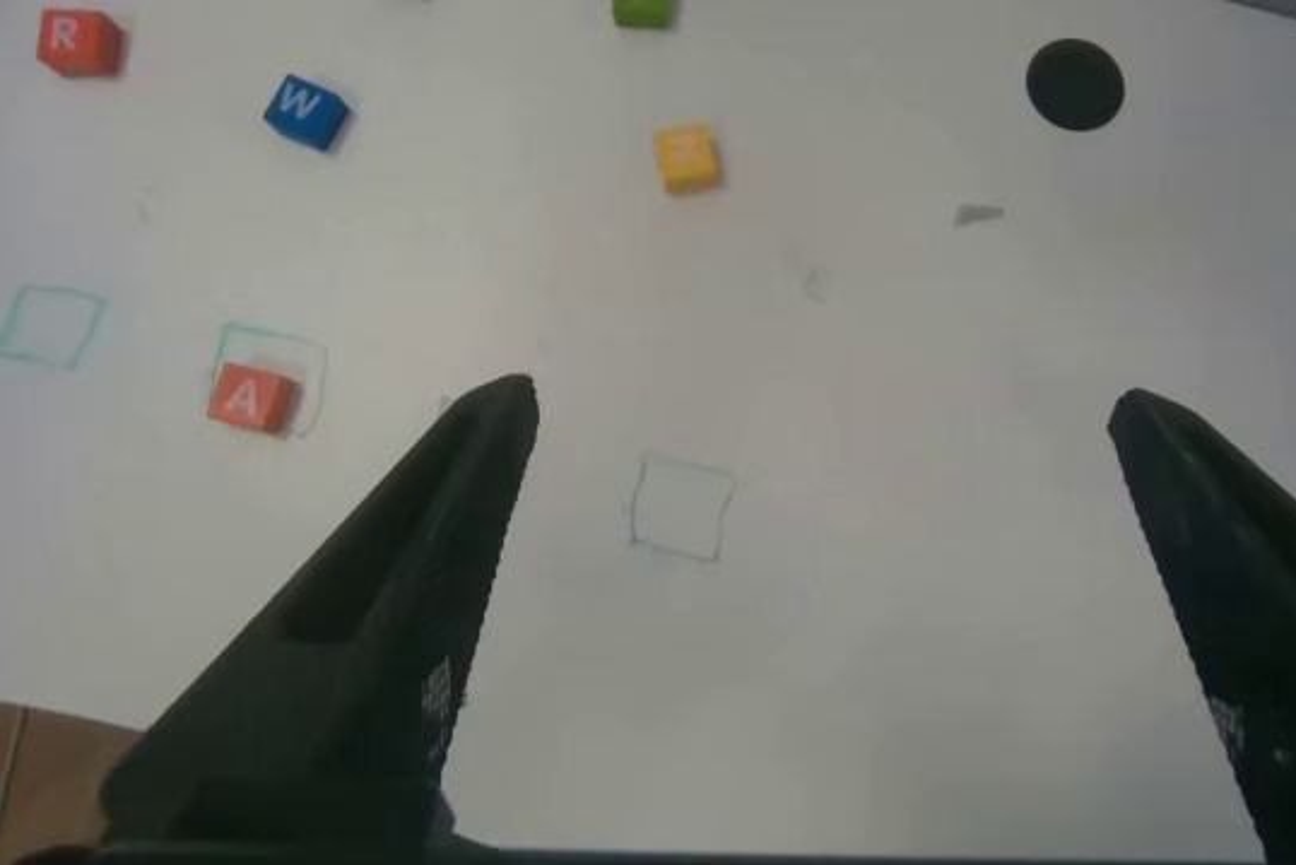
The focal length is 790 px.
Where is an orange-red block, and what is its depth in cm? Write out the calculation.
Location: (251, 398)
Edges: (244, 426), (262, 371)
Size in the image = √((262 − 244)² + (426 − 371)²) = 58 px
Physical size ≈ 2.9 cm
Depth = focal length × physical size ÷ size in the image = 790 × 2.9 ÷ 58 = 39.5 cm
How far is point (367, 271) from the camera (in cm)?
42.2
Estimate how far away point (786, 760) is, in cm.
40.0
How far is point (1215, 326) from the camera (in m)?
0.444
